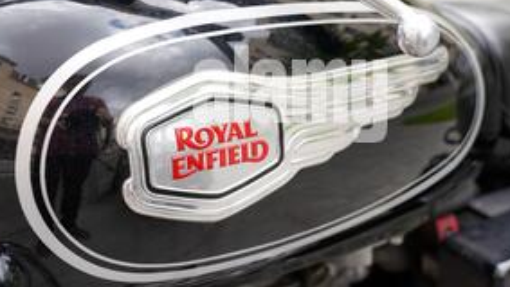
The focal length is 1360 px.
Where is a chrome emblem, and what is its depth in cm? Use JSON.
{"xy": [255, 132], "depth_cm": 84.0}
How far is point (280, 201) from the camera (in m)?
0.872
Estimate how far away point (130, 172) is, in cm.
81.0
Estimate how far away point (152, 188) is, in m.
0.816
